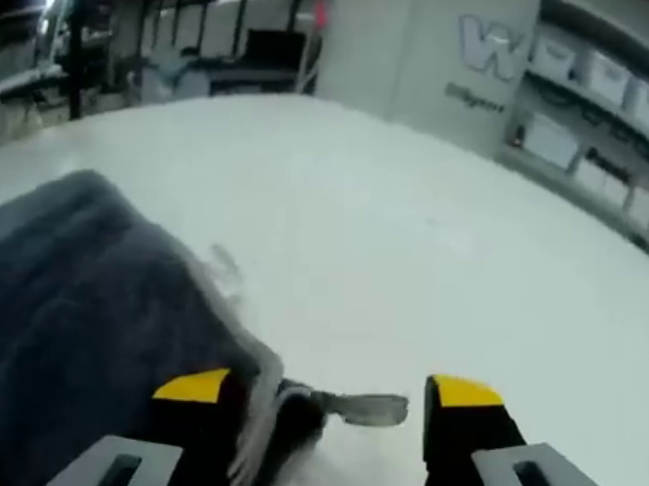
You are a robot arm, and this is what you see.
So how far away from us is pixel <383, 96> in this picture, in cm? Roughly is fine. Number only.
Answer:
228
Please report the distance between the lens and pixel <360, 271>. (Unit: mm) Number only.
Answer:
239
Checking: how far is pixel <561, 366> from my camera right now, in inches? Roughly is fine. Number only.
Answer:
7
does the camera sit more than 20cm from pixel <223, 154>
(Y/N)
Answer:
Y
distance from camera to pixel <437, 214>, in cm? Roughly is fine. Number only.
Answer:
36
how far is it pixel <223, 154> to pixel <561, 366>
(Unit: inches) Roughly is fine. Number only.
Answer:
18
